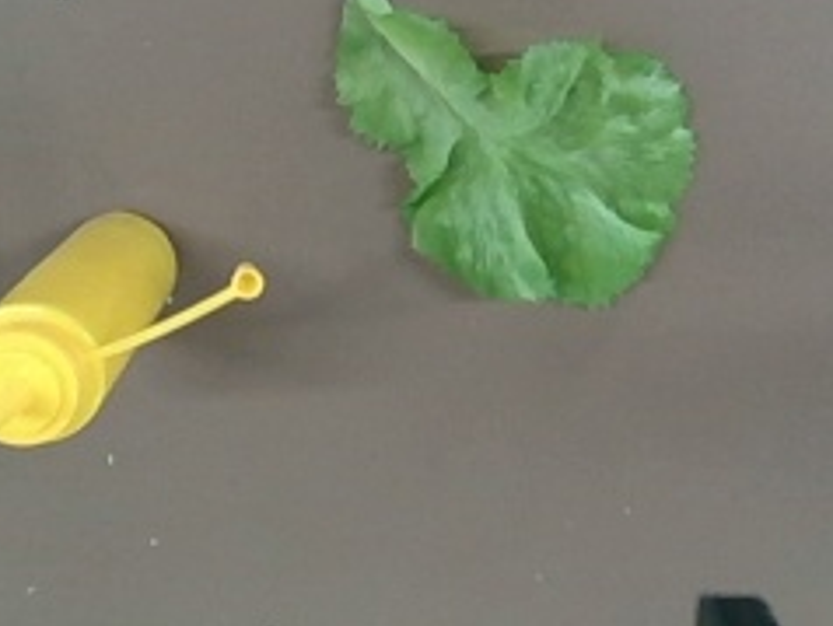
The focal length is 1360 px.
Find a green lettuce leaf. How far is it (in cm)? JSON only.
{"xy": [551, 162], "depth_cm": 55.6}
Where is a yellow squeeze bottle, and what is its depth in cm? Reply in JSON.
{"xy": [47, 354], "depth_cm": 42.1}
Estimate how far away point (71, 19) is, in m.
0.555
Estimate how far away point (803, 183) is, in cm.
56.6
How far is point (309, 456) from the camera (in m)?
0.587
